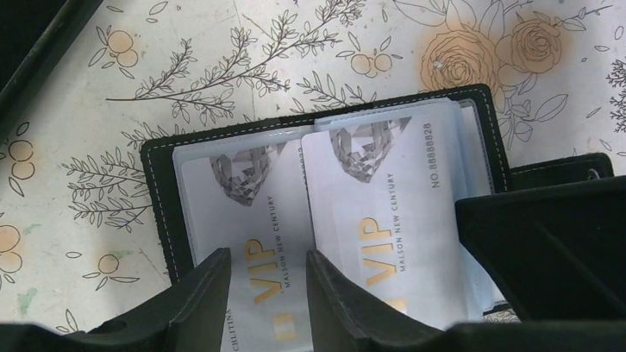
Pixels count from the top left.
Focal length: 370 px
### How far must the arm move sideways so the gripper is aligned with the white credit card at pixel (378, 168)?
right by 4.3 cm

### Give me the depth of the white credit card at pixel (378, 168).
14.7 cm

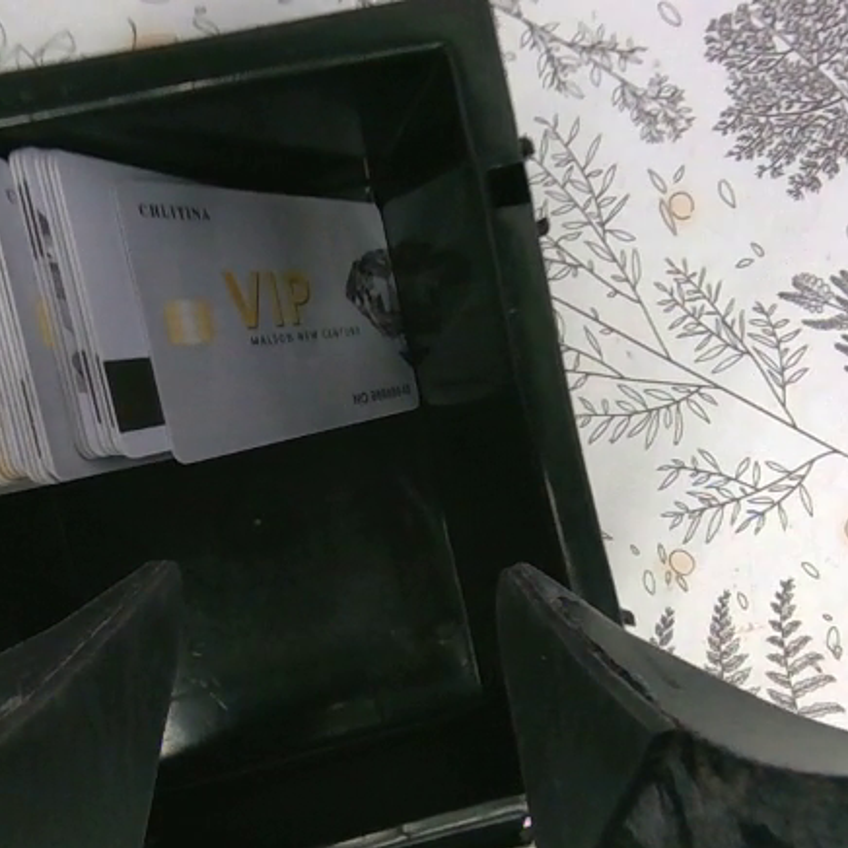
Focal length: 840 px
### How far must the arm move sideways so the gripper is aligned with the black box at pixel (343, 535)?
right by 0.1 cm

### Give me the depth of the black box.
22.3 cm

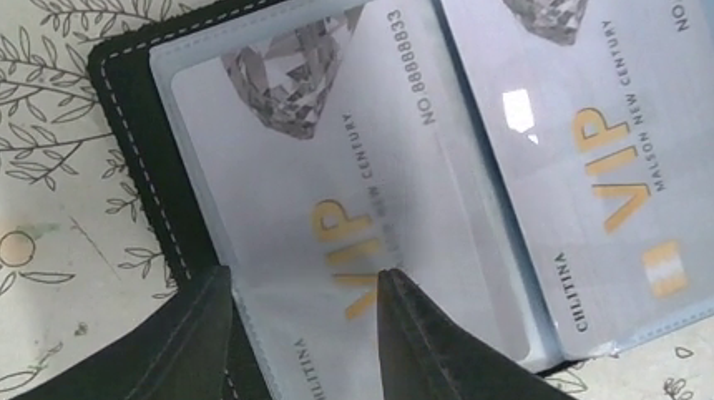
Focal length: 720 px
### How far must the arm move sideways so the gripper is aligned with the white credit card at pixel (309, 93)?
right by 0.1 cm

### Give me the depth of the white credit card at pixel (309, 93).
14.7 cm

